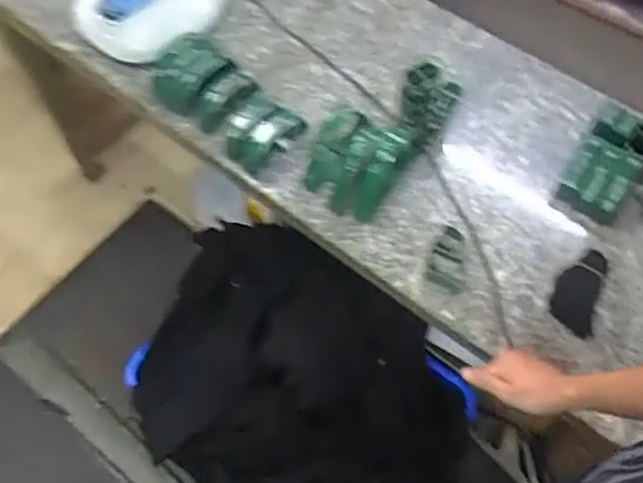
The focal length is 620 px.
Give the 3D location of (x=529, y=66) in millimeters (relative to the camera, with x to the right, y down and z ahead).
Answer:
(362, -304, 1085)

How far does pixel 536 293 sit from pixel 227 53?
0.660 m

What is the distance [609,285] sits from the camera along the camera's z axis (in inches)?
36.18

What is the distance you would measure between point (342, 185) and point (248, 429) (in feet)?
1.534

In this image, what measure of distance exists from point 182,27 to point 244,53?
0.505 ft

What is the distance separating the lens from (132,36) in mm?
1149

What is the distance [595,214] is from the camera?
956 millimetres

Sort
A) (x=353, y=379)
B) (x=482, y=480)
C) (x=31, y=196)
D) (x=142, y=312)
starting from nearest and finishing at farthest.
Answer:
(x=353, y=379), (x=482, y=480), (x=142, y=312), (x=31, y=196)

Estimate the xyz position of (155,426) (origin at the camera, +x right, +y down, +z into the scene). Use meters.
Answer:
(-0.296, 0.329, 1.109)

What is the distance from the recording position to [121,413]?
1545mm

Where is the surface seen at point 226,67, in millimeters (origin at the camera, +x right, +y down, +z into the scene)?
(-162, -297, 1064)

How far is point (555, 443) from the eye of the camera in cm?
135.5

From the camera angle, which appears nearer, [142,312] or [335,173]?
[335,173]

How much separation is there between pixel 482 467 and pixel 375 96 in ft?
2.789

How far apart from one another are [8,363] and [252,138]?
1.036 metres

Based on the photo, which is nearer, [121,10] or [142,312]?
[121,10]

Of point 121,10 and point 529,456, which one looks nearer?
point 121,10

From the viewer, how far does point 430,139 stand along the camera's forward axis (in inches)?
39.40

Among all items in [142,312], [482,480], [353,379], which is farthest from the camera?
[142,312]

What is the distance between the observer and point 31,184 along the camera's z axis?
1.902m

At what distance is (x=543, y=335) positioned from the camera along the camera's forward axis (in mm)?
904

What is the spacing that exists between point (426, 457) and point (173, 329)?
542 millimetres

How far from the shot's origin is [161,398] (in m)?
1.133
